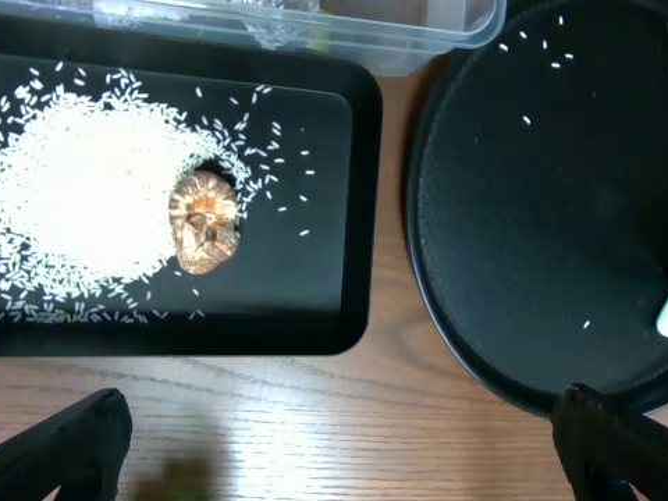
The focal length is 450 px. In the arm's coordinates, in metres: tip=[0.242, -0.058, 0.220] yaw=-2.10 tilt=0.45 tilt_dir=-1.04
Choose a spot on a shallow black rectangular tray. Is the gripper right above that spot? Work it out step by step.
Shallow black rectangular tray: pixel (285, 298)
Spot straight below the gripper: (267, 275)
Error right in the image: about 0.013 m
Error up in the image: about -0.017 m
Image right, in the arm's axes = (cos(yaw), sin(yaw)) = (cos(-2.10), sin(-2.10)) = (-0.505, -0.863)
Image up, in the arm's axes = (-sin(yaw), cos(yaw)) = (0.863, -0.505)
Move = error right * image right + error up * image up = 0.013 * (-0.505, -0.863) + (-0.017) * (0.863, -0.505) = (-0.021, -0.003) m
New position = tip + move = (0.242, -0.058) + (-0.021, -0.003) = (0.221, -0.061) m
Distance to move = sqrt((-0.021)^2 + (-0.003)^2) = 0.021 m
Lined up (within 0.02 m)? 0.021 >= 0.02, so no
